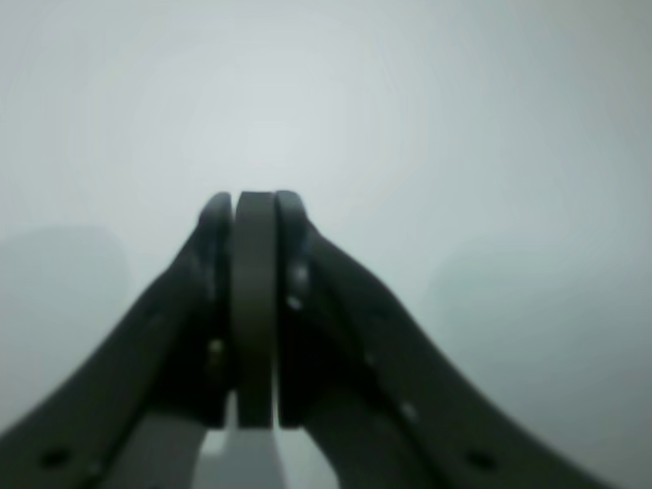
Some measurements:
If I'm looking through this camera, how far away is the spot at (530,293)?
A: 33.9 cm
B: 18.3 cm
C: 9.9 cm
B: 18.3 cm
distance from camera to the spot at (259,451)?
A: 10.1 cm
B: 15.9 cm
B: 15.9 cm
Answer this for the image: the spot at (59,346) closer to the camera than the spot at (185,284)?
A: Yes
B: No
B: No
Is it more than 10 cm from the camera to the spot at (614,407)?
A: No
B: Yes
B: Yes
How far do you reckon the spot at (562,251) is from the spot at (59,346)?
A: 15.9 cm
B: 1.9 cm
C: 7.8 cm
D: 3.9 cm
A: 15.9 cm
